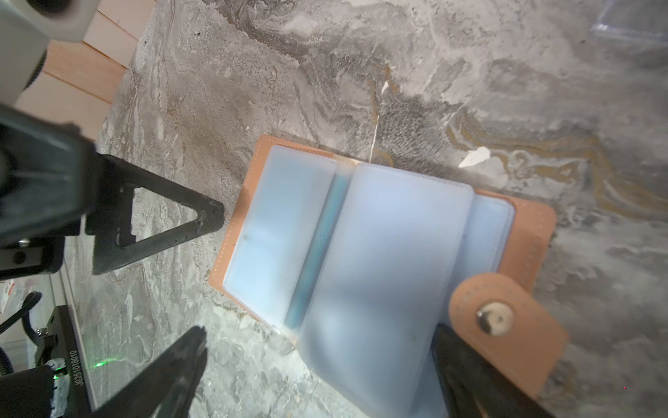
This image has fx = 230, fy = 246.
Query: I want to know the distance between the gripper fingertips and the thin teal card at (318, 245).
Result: roughly 0.043 m
